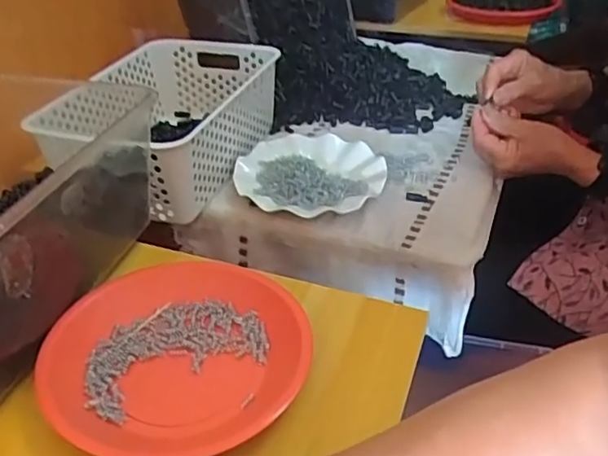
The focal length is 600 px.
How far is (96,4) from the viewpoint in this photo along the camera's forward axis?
43.07 inches

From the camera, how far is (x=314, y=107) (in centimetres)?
90.6

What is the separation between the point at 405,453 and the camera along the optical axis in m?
0.32

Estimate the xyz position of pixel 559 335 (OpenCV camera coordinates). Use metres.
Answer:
(0.303, 0.128, 0.709)

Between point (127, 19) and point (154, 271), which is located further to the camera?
point (127, 19)

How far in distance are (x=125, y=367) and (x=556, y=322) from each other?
0.51 metres

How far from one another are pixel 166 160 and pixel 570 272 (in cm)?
48.8

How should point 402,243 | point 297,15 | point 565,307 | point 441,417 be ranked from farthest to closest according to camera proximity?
point 297,15 → point 565,307 → point 402,243 → point 441,417

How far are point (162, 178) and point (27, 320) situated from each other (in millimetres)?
248

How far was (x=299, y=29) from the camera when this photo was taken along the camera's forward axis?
39.14 inches

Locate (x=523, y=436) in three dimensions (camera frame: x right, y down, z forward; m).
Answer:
(0.120, 0.113, 0.326)

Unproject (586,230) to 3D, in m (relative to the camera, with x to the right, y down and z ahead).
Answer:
(0.369, 0.004, 0.782)

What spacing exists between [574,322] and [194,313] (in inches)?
18.14

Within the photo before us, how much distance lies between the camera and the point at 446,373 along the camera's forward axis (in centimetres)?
72.3

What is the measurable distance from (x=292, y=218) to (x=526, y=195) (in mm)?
342

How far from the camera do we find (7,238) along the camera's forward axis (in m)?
0.39

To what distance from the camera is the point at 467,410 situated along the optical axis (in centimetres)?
33.7

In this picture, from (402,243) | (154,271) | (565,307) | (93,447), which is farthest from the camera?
(565,307)

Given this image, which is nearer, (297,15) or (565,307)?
(565,307)

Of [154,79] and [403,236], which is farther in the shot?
[154,79]

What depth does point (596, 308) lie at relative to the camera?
2.300ft

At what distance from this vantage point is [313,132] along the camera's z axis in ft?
2.86

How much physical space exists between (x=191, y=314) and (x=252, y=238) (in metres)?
0.21
